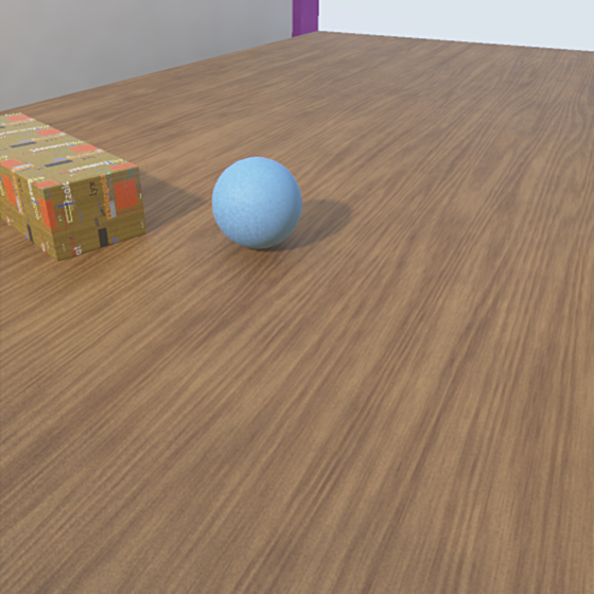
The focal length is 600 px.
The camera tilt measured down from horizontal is 30 deg.
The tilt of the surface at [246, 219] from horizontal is 88 deg.
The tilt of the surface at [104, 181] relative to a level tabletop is 90 deg.
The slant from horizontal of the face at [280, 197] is 65 deg.
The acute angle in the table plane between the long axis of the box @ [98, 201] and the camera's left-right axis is 46 deg.
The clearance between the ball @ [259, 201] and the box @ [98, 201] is 49 millimeters.
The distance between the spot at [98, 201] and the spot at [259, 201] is 102 millimeters.
